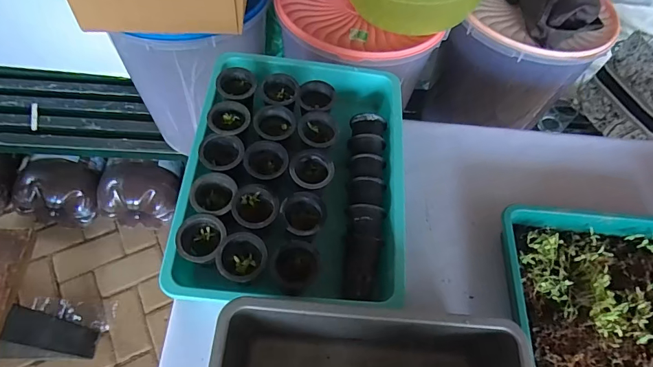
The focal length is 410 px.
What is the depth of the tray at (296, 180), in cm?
52.4
